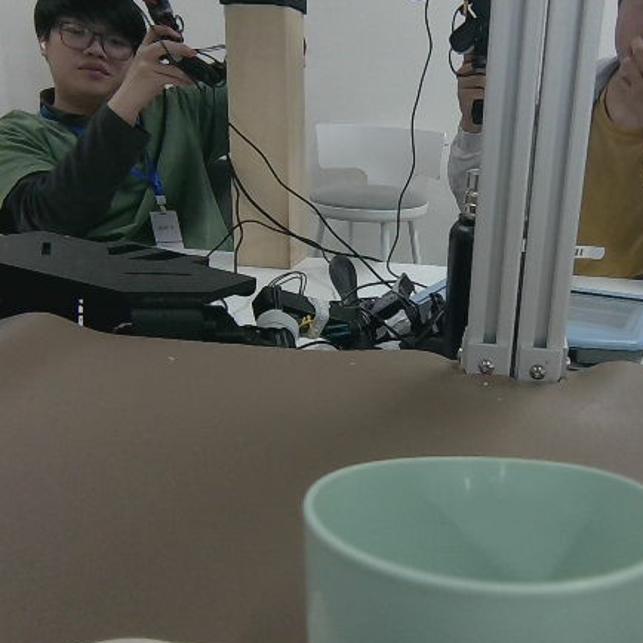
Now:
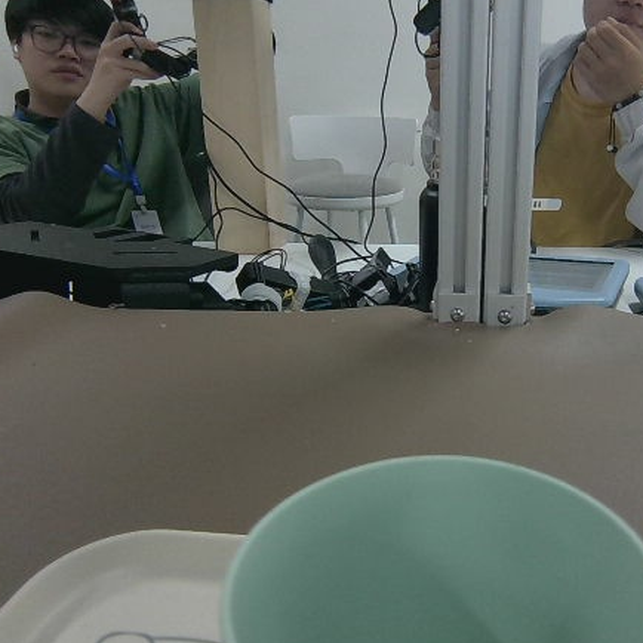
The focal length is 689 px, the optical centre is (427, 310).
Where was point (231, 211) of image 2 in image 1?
[253, 223]
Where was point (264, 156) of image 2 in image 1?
[289, 170]
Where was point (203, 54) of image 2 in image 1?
[233, 62]
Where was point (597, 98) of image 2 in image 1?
[633, 125]
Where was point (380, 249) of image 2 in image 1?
[403, 274]
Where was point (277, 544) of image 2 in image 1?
out of view
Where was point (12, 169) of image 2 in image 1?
[38, 168]
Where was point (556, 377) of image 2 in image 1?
[594, 449]
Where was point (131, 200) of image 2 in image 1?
[151, 200]
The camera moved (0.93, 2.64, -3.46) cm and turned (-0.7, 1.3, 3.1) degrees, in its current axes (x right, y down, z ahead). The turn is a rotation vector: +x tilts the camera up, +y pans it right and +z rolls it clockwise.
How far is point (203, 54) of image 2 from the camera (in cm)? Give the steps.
In image 1: (233, 62)
Lens distortion: small
With the camera's turn undone = (233, 62) rotated by (0.7, -1.3, -3.1) degrees = (202, 62)
Disparity in y = 62 − 54 = 8 px, too small to triangulate
Depth by eye ≈ 107.7 cm
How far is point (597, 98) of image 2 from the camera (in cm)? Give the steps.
In image 1: (633, 125)
Lens distortion: small
With the camera's turn undone = (633, 125) rotated by (0.7, -1.3, -3.1) degrees = (606, 107)
Disparity in x = 606 − 597 = 9 px, too small to triangulate
Depth by eye ≈ 113.3 cm
